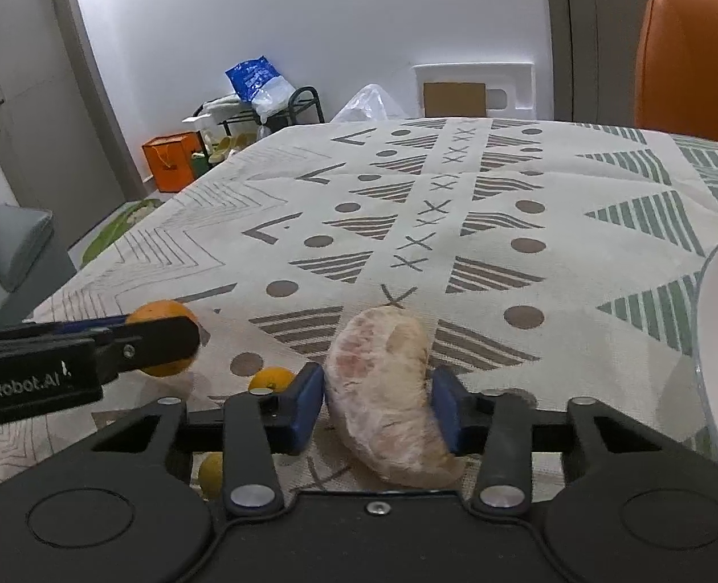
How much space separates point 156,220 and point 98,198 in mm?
2565

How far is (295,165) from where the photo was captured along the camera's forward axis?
389mm

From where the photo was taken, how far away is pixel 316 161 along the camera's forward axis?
0.385 meters

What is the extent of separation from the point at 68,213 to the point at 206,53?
1303 mm

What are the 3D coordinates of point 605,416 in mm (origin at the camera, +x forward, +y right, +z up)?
(77, 52, -27)

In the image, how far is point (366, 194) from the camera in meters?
0.311

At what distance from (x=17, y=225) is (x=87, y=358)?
5.307 feet

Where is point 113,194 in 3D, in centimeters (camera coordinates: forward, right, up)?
(246.9, -165.5, 63.0)

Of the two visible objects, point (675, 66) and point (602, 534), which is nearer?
point (602, 534)

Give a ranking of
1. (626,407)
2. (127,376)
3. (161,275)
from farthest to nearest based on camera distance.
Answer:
(161,275) > (127,376) > (626,407)

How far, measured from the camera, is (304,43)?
5.345ft

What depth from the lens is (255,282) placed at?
24.7cm

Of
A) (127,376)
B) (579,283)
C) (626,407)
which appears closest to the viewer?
(626,407)

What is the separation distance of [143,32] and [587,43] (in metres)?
2.272

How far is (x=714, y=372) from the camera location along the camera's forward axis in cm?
10.5

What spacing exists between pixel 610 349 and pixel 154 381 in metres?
0.225

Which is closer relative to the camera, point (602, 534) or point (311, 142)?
point (602, 534)

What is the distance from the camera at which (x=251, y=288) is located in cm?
24.4

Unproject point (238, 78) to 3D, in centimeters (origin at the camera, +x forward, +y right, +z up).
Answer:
(162.9, -53.2, 91.5)

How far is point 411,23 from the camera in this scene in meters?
1.391

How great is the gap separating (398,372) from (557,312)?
9.1 cm

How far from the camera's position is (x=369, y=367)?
147 millimetres

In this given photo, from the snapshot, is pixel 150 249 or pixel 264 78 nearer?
pixel 150 249
